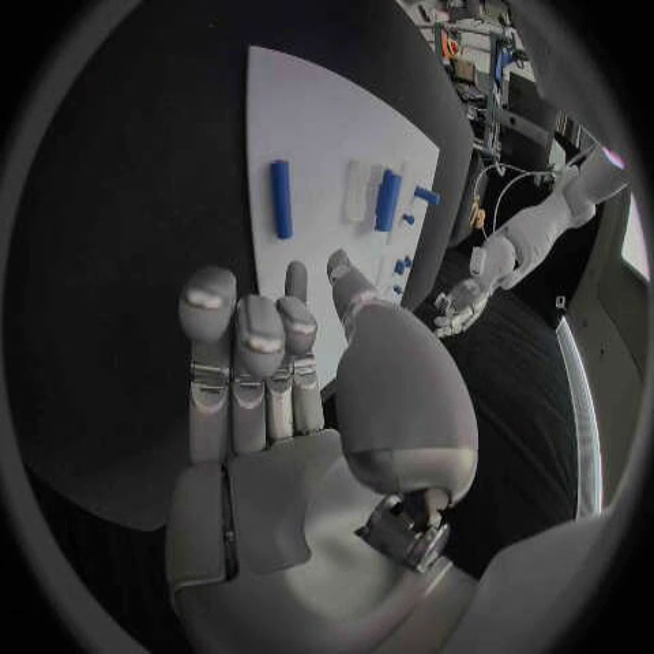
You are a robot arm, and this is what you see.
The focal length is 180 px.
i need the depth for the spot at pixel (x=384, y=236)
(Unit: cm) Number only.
26.1
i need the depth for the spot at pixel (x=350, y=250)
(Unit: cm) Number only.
22.4
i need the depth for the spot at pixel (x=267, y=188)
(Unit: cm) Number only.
12.3
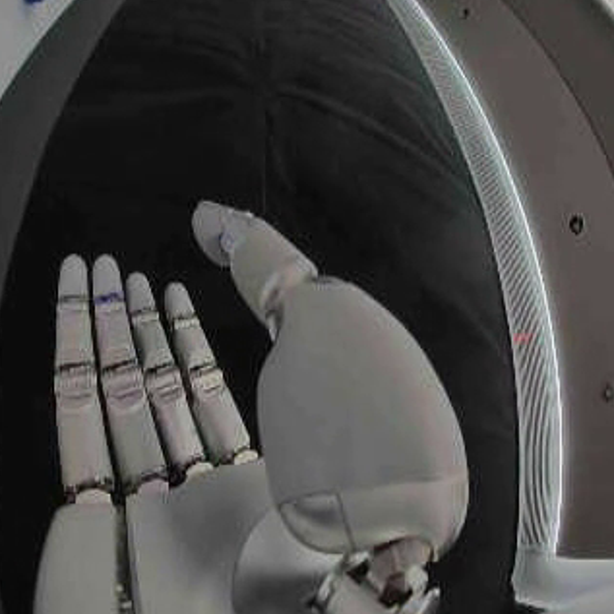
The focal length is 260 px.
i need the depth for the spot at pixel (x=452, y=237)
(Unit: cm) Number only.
103.6
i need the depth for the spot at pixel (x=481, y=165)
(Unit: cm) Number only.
137.4
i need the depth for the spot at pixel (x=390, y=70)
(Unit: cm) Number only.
124.0
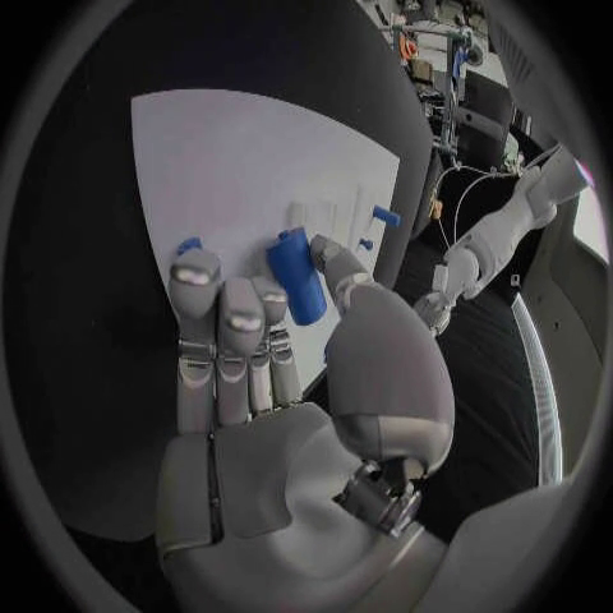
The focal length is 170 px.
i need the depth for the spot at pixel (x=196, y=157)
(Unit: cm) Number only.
7.0
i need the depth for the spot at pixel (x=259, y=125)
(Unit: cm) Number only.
8.5
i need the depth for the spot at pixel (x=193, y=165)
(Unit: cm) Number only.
7.1
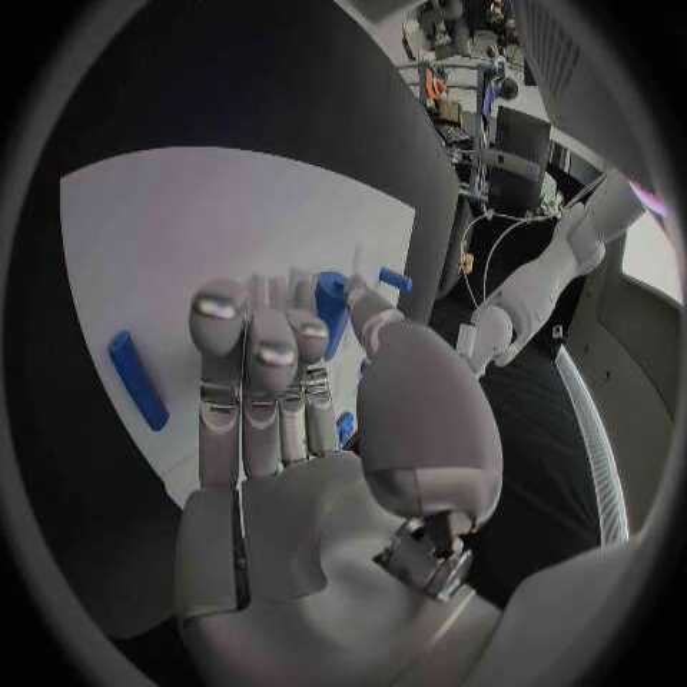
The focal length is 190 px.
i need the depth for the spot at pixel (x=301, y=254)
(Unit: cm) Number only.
14.0
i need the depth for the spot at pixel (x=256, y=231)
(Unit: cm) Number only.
10.7
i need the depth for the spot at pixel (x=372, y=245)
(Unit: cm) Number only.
20.9
